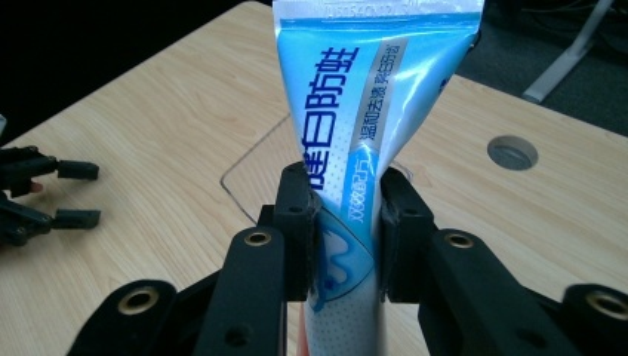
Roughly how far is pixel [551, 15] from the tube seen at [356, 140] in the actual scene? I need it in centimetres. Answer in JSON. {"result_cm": 197.4}
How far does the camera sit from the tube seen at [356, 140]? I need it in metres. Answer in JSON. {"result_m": 0.084}
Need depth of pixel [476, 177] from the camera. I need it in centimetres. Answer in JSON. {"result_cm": 33.2}
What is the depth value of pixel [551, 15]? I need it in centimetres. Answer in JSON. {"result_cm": 151.9}
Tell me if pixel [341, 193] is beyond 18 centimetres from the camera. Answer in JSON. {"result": false}
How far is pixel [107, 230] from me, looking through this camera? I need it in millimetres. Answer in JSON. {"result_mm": 355}
